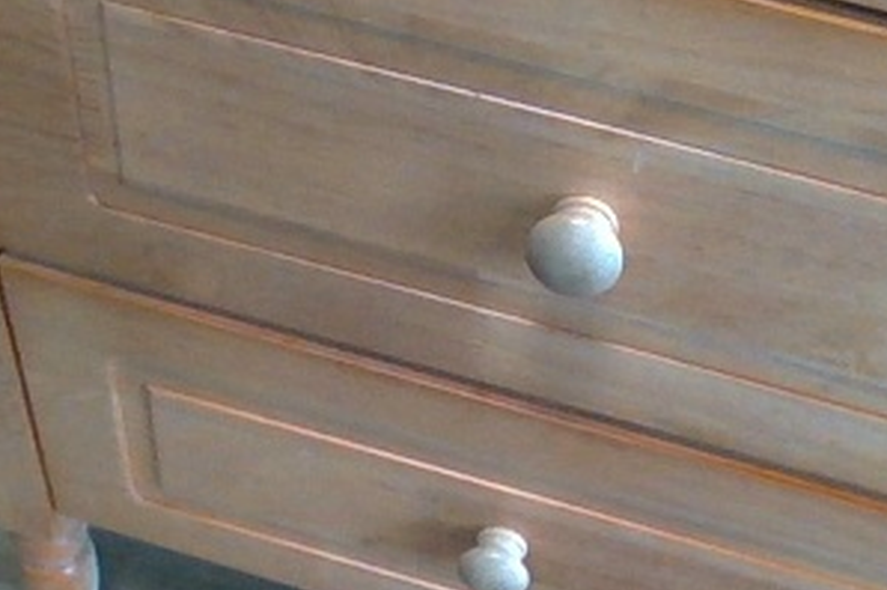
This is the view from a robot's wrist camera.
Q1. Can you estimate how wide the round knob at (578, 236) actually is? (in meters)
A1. 0.023

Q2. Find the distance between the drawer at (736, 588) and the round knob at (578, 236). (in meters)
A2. 0.169

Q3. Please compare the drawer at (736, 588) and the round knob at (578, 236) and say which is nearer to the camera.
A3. round knob

